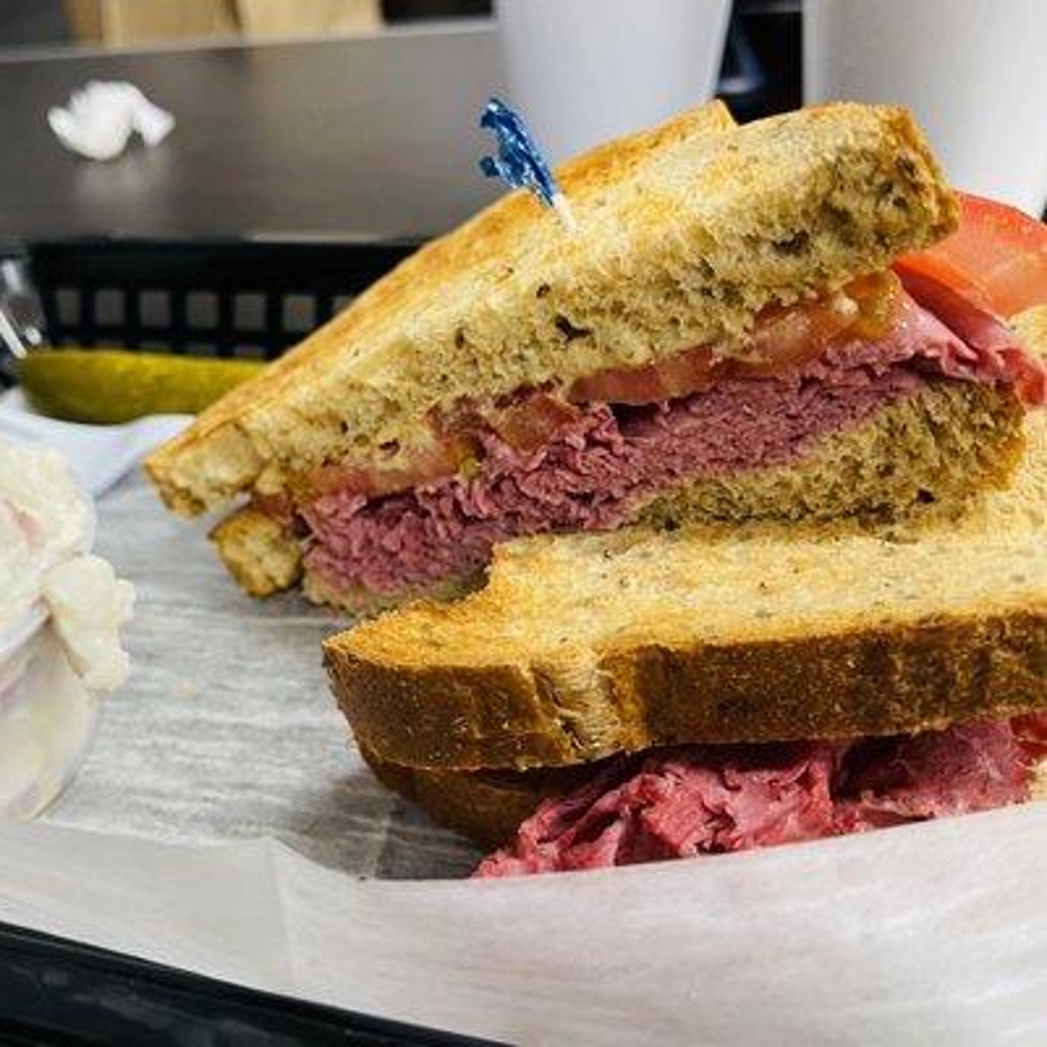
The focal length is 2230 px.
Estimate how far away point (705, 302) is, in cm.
36.4
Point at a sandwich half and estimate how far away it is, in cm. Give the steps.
Position in the image: (626, 365)
Edges: (163, 490), (995, 302)
Apparent size = √((995 − 163)² + (490 − 302)²) = 853 px
Physical size ≈ 14.4 cm
Distance = focal length × physical size ÷ apparent size = 2230 × 14.4 ÷ 853 = 37.6 cm
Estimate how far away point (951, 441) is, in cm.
36.0
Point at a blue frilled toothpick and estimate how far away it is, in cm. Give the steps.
Position in the image: (519, 158)
Edges: (485, 106), (569, 229)
Apparent size = √((569 − 485)² + (229 − 106)²) = 149 px
Physical size ≈ 2.6 cm
Distance = focal length × physical size ÷ apparent size = 2230 × 2.6 ÷ 149 = 38.9 cm
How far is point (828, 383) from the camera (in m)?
0.364
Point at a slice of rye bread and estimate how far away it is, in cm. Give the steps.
Position in the image: (579, 286)
Edges: (147, 467), (925, 145)
Apparent size = √((925 − 147)² + (467 − 145)²) = 842 px
Physical size ≈ 14.2 cm
Distance = focal length × physical size ÷ apparent size = 2230 × 14.2 ÷ 842 = 37.6 cm
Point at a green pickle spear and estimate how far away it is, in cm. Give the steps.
Position in the image: (126, 383)
Edges: (22, 386), (260, 370)
Apparent size = √((260 − 22)² + (386 − 370)²) = 239 px
Physical size ≈ 5.1 cm
Distance = focal length × physical size ÷ apparent size = 2230 × 5.1 ÷ 239 = 47.6 cm
